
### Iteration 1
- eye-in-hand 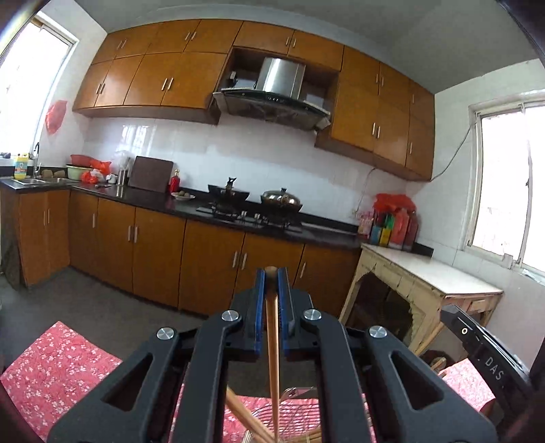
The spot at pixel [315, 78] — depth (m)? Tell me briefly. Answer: Around 1.50 m.

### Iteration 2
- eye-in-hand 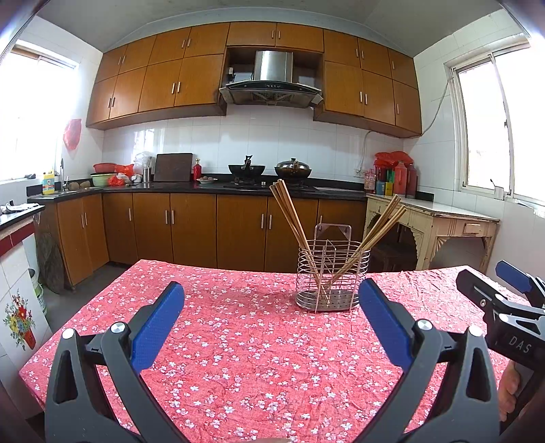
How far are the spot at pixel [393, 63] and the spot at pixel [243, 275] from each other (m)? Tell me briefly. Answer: Estimated: 2.35 m.
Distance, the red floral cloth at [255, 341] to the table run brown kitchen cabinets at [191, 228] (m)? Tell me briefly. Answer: Somewhere around 1.35 m.
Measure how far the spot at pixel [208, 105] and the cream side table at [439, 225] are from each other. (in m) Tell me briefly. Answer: Somewhere around 1.81 m.
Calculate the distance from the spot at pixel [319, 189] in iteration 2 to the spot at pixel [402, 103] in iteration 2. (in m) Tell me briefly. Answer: Roughly 1.26 m.
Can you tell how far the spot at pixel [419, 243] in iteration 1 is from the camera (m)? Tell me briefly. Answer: About 1.56 m.
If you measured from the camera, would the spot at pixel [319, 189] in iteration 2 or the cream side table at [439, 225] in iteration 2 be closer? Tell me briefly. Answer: The cream side table at [439, 225] in iteration 2, it seems.
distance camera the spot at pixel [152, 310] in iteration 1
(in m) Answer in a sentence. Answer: The depth is 1.20 m.
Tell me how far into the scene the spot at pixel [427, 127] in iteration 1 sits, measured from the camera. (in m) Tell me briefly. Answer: About 1.42 m.
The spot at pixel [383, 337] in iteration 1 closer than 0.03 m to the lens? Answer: No
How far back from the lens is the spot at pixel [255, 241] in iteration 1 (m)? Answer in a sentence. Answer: I'd say 1.24 m.
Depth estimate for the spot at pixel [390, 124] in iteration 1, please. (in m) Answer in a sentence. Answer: It's about 1.39 m away.
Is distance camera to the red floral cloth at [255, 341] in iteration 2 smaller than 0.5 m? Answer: Yes
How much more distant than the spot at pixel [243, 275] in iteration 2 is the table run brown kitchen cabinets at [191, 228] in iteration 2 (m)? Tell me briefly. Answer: About 0.99 m further away.
